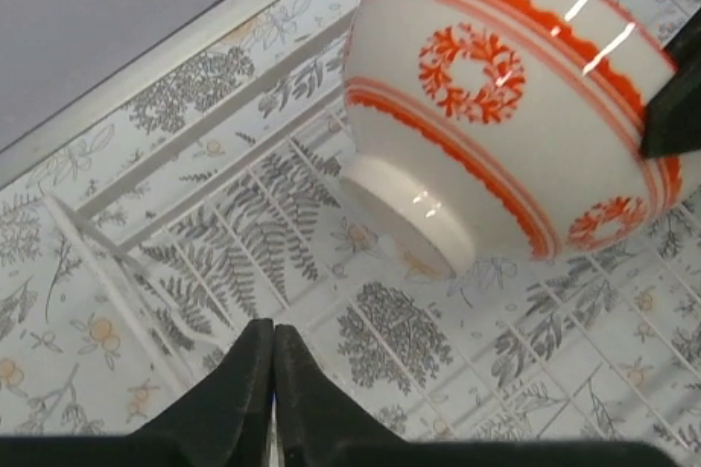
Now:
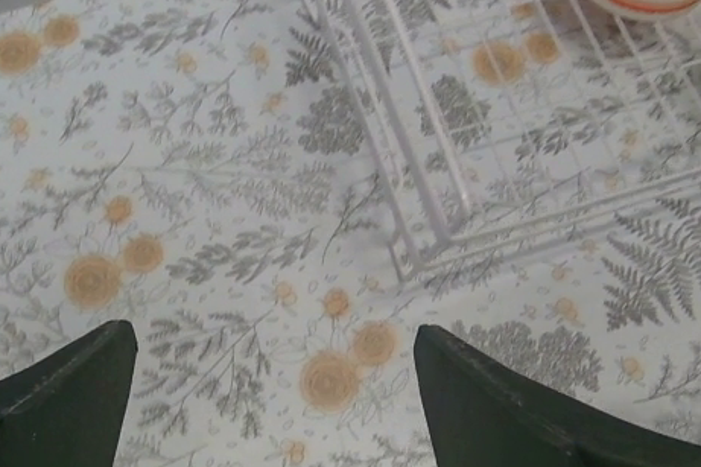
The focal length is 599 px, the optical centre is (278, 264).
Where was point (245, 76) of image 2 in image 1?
[92, 369]
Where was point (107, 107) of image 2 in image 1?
out of view
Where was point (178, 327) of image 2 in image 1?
out of view
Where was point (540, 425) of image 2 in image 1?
on the gripper
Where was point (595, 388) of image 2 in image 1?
out of view
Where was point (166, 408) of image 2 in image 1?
out of view
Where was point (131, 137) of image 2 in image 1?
out of view
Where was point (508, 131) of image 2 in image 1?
[473, 343]
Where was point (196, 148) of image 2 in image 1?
out of view
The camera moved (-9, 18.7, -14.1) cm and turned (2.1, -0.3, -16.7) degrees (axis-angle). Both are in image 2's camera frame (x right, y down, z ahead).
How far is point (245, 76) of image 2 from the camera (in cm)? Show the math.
In image 1: (92, 369)
Lens distortion: small
Without the rotation = (92, 369) rotated by (-2.1, 0.3, 16.7) degrees = (69, 333)
Shift in y = 333 - 76 = 257 px
Pixels from centre = 333 - 264 = 69 px
Depth = (focal length × move down - pixels from centre × move ahead) / shift = (599 × 18.7 - 69 × (-14.1)) / 257 = (11201.3 - (-972.9)) / 257 = 12174.2 / 257 = 47.4 cm
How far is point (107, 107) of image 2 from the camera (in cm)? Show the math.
In image 1: out of view, so can't triangulate
Depth by eye ≈ 46.2 cm
